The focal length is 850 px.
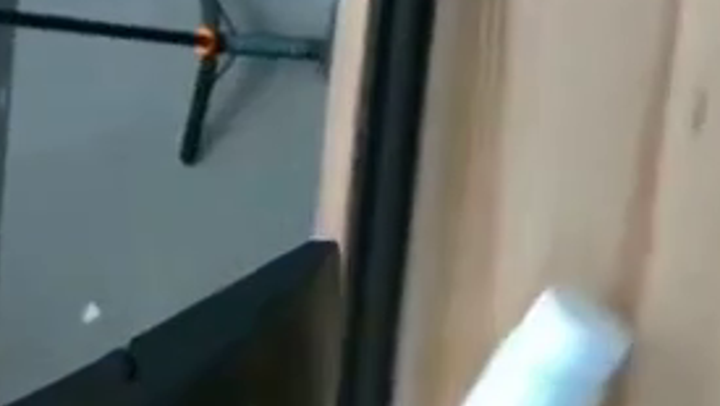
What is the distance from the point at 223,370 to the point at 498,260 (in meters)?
0.265

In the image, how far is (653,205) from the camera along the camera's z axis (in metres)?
0.298

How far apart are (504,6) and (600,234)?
0.314 feet

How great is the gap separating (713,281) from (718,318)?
1.3cm

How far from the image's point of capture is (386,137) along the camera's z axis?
0.343 m

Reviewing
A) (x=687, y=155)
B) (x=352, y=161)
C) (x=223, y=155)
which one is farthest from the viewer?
(x=223, y=155)

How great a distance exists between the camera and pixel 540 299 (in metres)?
0.308

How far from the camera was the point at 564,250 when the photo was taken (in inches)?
12.50

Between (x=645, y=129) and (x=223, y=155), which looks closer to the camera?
(x=645, y=129)

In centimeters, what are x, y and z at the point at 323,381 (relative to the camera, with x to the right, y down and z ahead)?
(-0.4, 2.1, 10.3)

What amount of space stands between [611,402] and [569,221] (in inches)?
2.74

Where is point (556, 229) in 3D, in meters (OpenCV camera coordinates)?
(0.076, 0.010, 0.319)

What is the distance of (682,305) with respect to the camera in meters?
0.295

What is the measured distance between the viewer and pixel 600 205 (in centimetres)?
30.8

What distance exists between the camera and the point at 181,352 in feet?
0.258

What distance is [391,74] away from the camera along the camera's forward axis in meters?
0.339

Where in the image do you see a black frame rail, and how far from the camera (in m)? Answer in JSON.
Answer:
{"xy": [383, 116], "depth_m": 0.342}

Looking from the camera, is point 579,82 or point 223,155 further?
point 223,155
